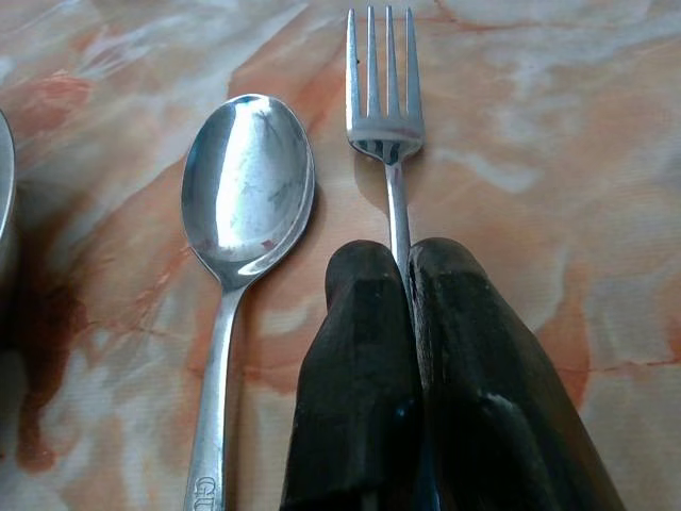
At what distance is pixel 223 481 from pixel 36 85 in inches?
7.98

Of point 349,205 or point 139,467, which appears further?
point 349,205

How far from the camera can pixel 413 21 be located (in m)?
0.166

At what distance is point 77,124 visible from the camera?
177 mm

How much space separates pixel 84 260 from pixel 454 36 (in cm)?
15.3

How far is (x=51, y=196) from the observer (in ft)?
0.511

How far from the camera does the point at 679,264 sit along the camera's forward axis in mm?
101

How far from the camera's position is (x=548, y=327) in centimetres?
9.9

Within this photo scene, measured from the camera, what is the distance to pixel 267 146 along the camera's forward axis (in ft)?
0.410

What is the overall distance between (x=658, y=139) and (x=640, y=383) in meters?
0.072

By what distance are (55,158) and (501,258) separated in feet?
0.552

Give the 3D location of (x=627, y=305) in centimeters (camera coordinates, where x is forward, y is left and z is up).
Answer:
(9.9, -6.6, -1.2)

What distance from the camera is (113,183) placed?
153 millimetres

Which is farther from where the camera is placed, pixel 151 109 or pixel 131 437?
pixel 151 109

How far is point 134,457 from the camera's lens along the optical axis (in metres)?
0.100

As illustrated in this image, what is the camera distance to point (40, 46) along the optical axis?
0.710 feet

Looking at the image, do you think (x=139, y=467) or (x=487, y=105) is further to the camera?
(x=487, y=105)

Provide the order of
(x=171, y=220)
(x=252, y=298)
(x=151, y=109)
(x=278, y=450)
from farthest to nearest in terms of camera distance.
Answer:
(x=151, y=109) > (x=171, y=220) > (x=252, y=298) > (x=278, y=450)

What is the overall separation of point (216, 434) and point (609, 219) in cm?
11.0

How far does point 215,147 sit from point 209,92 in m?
0.058

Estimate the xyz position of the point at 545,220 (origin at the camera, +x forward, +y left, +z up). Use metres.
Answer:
(0.114, -0.054, 0.009)

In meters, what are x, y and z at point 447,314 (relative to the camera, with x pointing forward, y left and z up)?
(0.070, -0.017, -0.010)

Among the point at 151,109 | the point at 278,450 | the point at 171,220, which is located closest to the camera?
the point at 278,450
